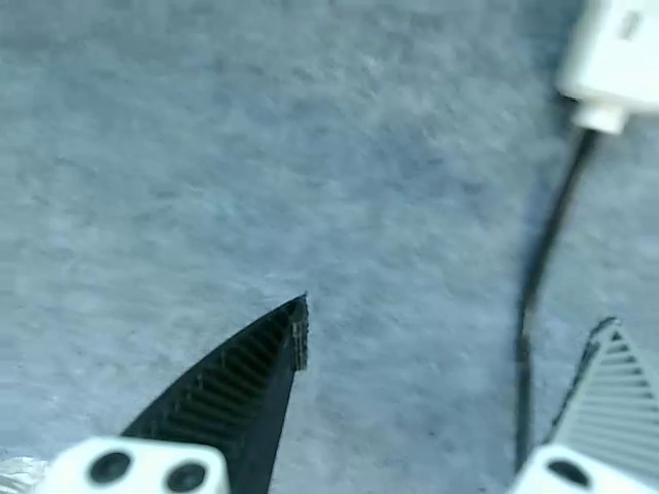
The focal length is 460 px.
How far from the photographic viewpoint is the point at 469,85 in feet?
0.49

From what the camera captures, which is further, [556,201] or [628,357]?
[556,201]

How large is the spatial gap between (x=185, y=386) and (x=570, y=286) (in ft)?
0.43

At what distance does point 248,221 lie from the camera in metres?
0.17

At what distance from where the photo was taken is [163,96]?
168 mm

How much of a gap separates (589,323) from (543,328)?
1.5cm

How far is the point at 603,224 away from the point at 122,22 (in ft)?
0.58

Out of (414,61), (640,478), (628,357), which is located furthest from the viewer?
(414,61)

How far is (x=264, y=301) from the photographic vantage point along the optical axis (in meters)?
0.18

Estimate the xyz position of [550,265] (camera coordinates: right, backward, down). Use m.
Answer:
(0.076, -0.159, 0.005)

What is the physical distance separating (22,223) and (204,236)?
0.08 metres

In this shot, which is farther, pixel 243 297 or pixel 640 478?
pixel 243 297

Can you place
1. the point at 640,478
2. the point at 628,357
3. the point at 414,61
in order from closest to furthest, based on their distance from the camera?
1. the point at 640,478
2. the point at 628,357
3. the point at 414,61

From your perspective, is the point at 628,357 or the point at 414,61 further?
the point at 414,61

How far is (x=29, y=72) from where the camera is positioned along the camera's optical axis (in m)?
0.17

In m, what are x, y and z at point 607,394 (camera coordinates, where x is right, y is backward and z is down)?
(0.056, -0.093, 0.029)

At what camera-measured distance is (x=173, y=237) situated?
7.16 inches

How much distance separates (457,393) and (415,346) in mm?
25

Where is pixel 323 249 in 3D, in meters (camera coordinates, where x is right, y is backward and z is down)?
(-0.001, -0.173, 0.000)

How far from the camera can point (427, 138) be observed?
0.510 feet

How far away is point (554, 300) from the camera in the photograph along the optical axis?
0.16m

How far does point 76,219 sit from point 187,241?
0.155ft

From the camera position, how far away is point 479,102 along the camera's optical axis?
0.491 ft
